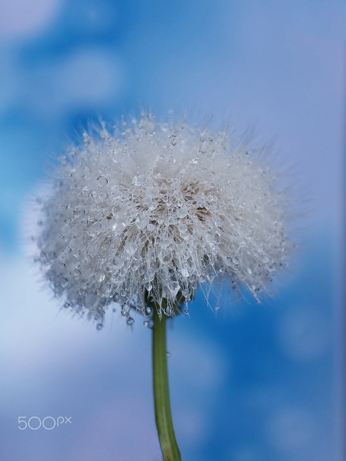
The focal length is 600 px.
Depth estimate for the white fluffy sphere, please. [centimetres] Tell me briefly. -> Close to 10.0 cm.
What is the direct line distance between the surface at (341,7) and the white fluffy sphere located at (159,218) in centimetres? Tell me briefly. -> It comes to 5.8 cm.
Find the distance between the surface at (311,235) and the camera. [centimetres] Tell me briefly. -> 11.7 cm, roughly.
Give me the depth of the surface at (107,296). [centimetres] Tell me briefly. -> 10.4 cm.
